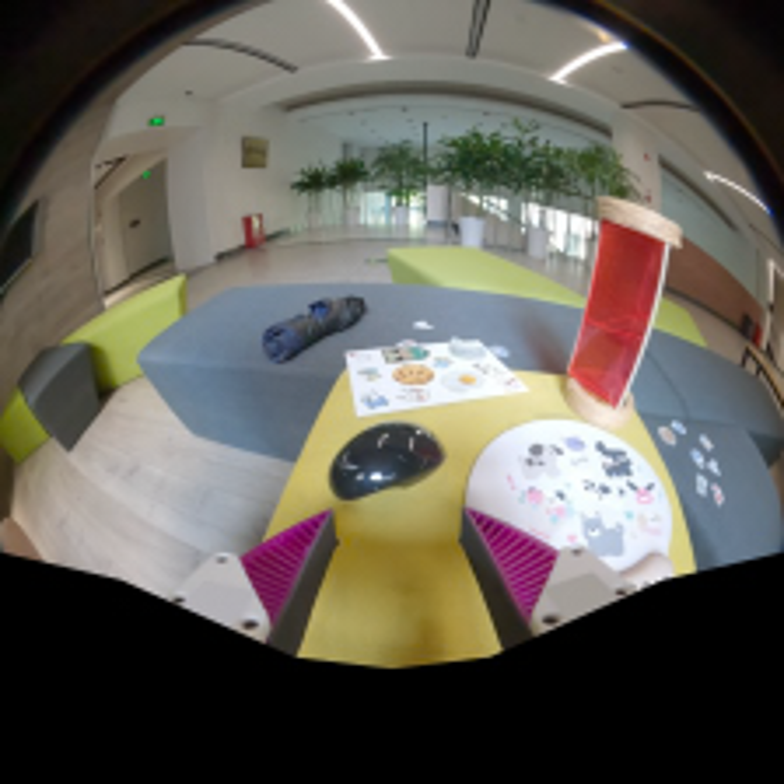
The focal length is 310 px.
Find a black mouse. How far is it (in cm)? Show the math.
Position in the image: (386, 456)
Endpoints: (331, 472), (436, 442)
Size in the image = √((436 - 331)² + (472 - 442)²) = 109 px
True size ≈ 9.3 cm
Depth = focal length · true size / size in the image = 310 · 9.3 / 109 = 26.4 cm
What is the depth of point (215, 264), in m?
3.56
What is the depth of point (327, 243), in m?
3.86
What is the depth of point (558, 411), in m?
0.32
